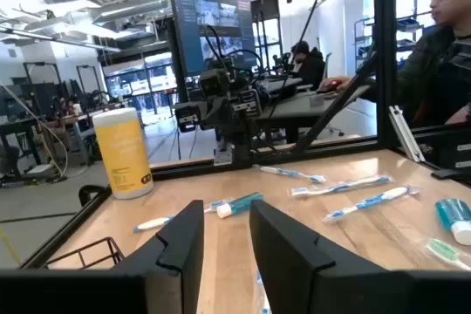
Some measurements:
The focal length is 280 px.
* **lateral gap from the fingertips to the small blue bottle seen at (x=453, y=209):** Right: 33.4 centimetres
* **Own-frame vertical fingertip shift toward the small blue bottle seen at (x=453, y=209):** Down
* **forward end effector travel left to the small blue bottle seen at (x=453, y=209):** 23.8 centimetres
